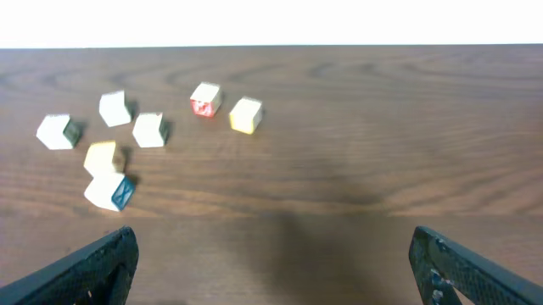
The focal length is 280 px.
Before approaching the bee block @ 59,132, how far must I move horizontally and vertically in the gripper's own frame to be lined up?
26.1 cm left / 4.8 cm down
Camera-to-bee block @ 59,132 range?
33.7 cm
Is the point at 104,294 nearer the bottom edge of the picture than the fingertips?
yes
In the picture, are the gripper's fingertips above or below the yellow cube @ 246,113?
below
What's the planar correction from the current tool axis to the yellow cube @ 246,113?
3.1 cm left / 3.2 cm down
